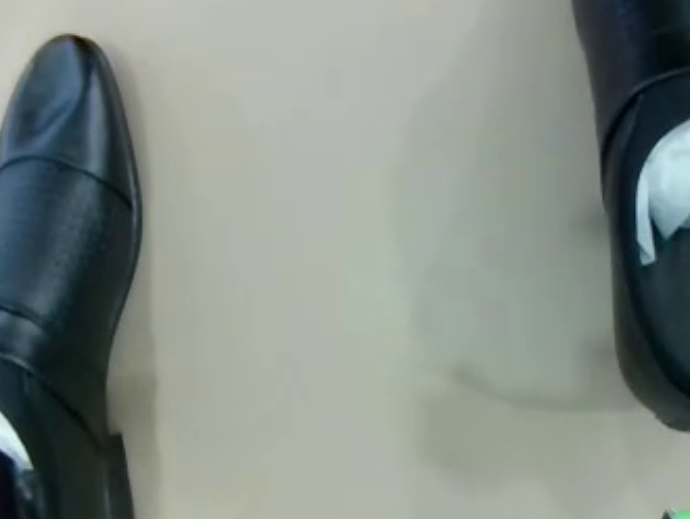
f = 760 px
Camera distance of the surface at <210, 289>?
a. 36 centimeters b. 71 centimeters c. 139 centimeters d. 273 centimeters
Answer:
a
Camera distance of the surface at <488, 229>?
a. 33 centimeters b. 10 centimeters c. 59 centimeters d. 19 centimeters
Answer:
a
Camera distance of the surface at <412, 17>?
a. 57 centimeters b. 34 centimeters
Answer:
b
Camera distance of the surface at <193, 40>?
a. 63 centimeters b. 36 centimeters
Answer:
b
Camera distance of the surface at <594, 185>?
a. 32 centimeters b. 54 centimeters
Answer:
a
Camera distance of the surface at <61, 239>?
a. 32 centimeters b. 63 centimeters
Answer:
a
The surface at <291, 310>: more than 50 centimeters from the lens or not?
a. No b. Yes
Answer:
a
